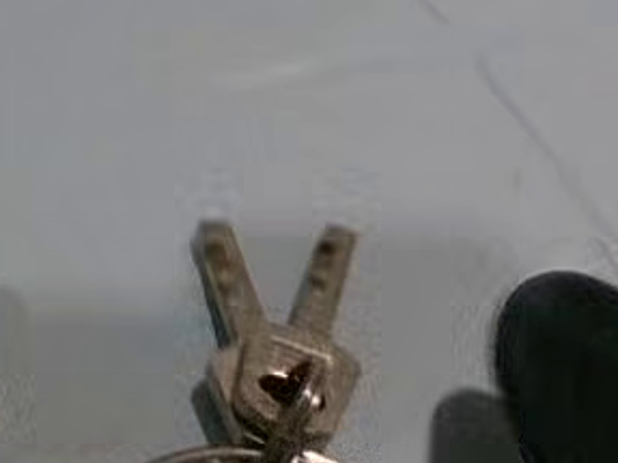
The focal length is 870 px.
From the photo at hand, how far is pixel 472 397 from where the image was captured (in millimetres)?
117

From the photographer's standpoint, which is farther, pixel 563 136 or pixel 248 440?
pixel 563 136

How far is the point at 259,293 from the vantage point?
0.12 m

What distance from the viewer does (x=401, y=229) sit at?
5.48 inches

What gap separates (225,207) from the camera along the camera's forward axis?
0.451 feet

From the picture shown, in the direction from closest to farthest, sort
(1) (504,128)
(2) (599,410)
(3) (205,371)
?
(2) (599,410) < (3) (205,371) < (1) (504,128)

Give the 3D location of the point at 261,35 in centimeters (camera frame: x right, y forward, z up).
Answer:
(-1.0, 17.8, 4.0)

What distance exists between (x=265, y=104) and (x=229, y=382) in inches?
2.64

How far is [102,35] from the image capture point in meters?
0.17

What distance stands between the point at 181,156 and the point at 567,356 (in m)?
0.08

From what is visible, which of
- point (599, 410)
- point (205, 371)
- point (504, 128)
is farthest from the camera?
point (504, 128)

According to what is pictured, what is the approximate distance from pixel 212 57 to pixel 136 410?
0.09m

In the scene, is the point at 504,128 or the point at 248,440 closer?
the point at 248,440

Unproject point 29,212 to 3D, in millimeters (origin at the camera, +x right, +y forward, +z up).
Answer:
(-43, 130, 3)

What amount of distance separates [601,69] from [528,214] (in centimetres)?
5.2

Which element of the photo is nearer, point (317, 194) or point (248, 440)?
point (248, 440)

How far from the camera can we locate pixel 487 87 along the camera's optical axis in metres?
0.17

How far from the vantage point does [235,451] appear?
100mm

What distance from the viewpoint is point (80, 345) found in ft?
0.37

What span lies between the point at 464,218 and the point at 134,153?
0.179 feet

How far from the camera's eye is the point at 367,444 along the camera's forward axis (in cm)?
10.9

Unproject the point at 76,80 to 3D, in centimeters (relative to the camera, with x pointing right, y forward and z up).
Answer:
(-4.3, 15.8, 2.8)
